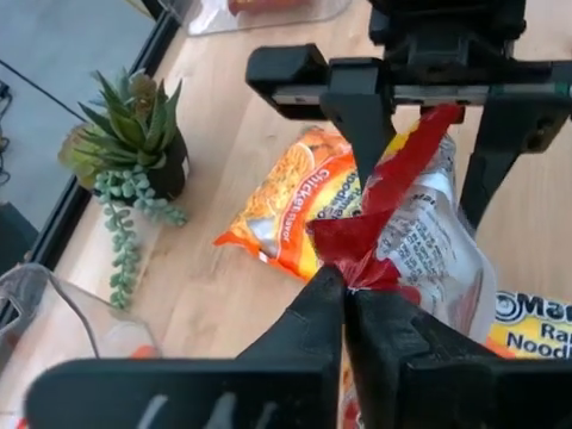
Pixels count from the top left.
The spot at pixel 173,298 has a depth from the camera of 13.4 in.
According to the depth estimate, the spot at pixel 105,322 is 12.0 in from the camera.
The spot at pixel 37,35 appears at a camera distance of 106.6 in.
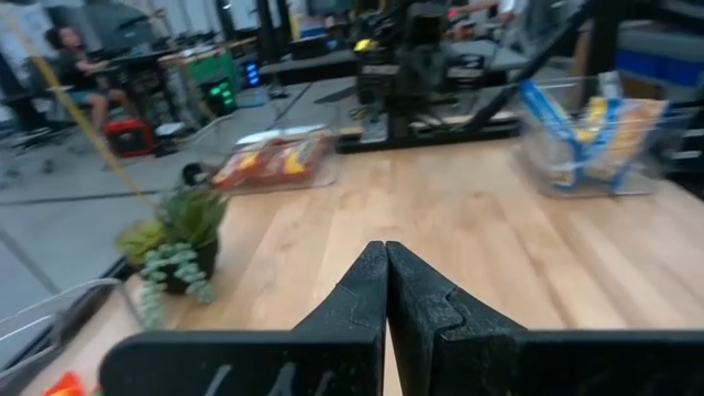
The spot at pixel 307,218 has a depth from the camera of 20.9 in.
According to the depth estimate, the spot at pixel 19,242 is 97.2 in from the camera.
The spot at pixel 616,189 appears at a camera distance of 18.4 in.
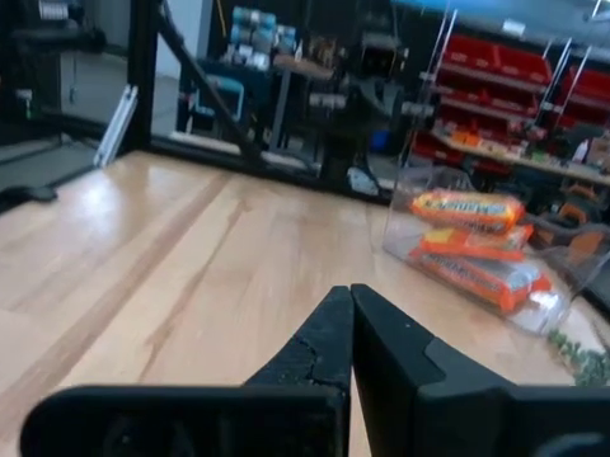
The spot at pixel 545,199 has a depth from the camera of 120.6 in.
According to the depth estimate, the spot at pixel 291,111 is 115.5 in from the camera.
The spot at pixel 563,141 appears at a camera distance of 128.9 in.
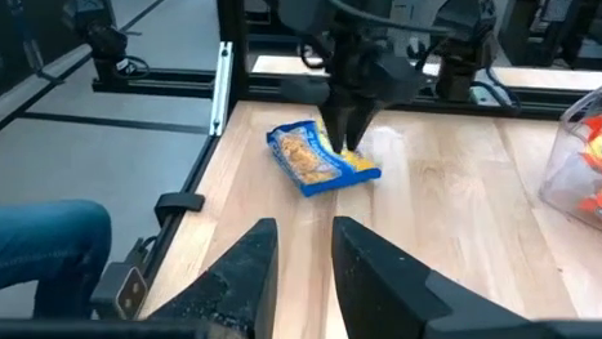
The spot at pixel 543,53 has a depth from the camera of 109.6 in.
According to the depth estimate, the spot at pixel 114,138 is 82.9 in from the camera.
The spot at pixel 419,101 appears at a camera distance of 27.3 in.
